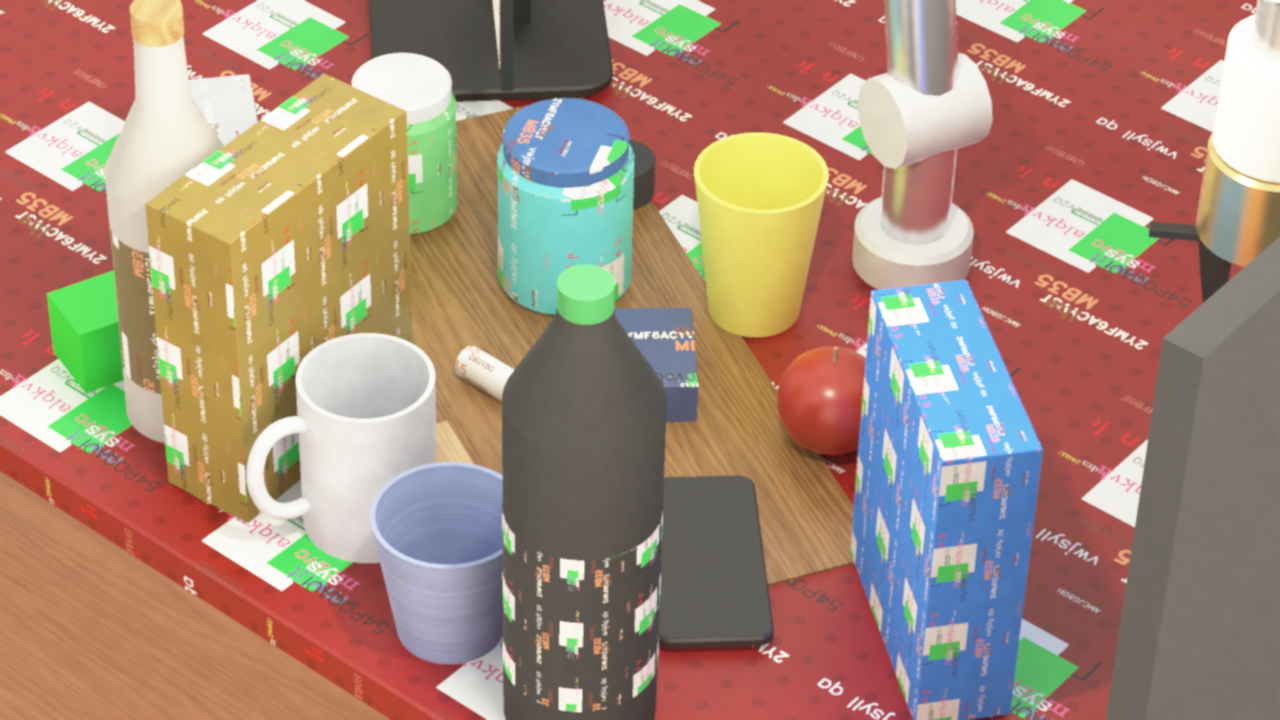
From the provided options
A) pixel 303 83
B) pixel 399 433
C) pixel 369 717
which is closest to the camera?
pixel 399 433

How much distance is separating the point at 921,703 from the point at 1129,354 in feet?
1.234

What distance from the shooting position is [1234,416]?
153.1cm

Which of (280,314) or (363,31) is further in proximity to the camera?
(363,31)

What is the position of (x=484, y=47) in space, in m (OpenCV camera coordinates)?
(-0.111, -0.223, 2.521)

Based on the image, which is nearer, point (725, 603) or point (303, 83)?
point (725, 603)

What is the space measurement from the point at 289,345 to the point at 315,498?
92mm

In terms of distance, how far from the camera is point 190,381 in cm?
210.2

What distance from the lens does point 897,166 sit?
2263 millimetres

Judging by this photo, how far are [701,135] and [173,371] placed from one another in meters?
0.508

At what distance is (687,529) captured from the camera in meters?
2.138

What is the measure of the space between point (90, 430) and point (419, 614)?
0.987 ft

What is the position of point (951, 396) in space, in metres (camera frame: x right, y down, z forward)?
(0.170, 0.020, 1.937)

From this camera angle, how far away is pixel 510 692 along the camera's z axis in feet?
6.562

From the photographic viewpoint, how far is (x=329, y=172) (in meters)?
2.066

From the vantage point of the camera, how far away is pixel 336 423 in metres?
2.057

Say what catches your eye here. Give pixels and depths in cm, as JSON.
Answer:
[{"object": "cup", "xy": [431, 536], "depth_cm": 208.2}, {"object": "box", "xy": [944, 500], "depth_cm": 191.4}]

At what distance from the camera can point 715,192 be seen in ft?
7.490
